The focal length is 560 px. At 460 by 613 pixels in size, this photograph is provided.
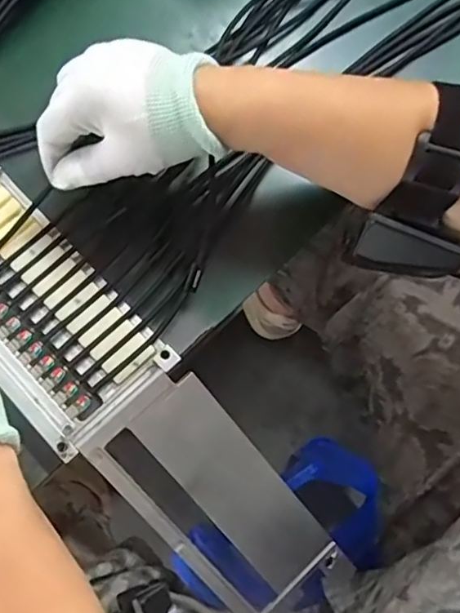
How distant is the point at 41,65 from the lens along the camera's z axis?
1.406ft

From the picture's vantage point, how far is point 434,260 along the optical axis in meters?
0.361

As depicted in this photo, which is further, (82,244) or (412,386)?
(412,386)

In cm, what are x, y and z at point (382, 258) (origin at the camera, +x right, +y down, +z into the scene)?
(9.3, -2.9, 35.7)

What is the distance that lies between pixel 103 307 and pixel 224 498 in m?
0.154

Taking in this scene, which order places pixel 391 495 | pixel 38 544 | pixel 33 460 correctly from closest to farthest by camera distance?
pixel 38 544, pixel 33 460, pixel 391 495

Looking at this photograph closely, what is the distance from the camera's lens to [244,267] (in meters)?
0.407

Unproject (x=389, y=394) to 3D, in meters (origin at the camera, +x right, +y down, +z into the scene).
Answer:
(0.127, 0.072, 0.460)

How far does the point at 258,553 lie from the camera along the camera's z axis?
38.8 cm

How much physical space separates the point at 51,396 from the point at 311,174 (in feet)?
0.717

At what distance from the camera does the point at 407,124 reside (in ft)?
1.123

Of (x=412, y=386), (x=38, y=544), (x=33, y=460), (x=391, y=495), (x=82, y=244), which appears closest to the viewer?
(x=38, y=544)

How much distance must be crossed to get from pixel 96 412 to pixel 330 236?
0.292 metres

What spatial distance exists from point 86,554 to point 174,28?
42.6cm

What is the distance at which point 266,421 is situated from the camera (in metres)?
1.124

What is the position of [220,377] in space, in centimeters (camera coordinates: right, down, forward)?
(-2.0, 14.2, 109.8)

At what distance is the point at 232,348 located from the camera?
1.090 m

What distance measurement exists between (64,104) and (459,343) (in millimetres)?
301

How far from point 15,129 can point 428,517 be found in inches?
17.59

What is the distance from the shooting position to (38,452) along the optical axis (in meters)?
0.351

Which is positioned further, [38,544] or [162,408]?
[162,408]

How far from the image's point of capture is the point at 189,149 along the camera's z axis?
1.089ft
